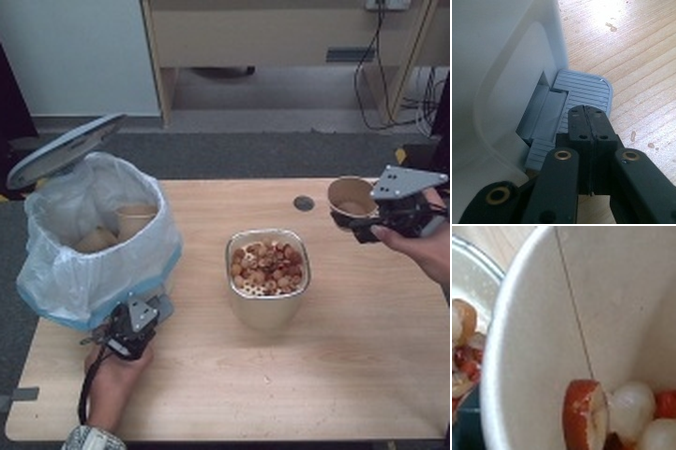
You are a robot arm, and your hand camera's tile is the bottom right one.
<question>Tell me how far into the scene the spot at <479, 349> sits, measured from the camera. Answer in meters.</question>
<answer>Approx. 0.255m</answer>
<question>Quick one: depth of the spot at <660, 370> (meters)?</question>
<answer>Approx. 0.152m</answer>
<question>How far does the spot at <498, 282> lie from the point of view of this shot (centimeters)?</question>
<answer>Approx. 26.2cm</answer>
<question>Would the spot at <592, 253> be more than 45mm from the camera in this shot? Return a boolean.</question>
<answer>True</answer>
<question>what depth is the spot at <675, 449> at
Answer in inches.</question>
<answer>Approx. 4.9in</answer>
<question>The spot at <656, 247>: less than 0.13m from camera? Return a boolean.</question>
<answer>True</answer>
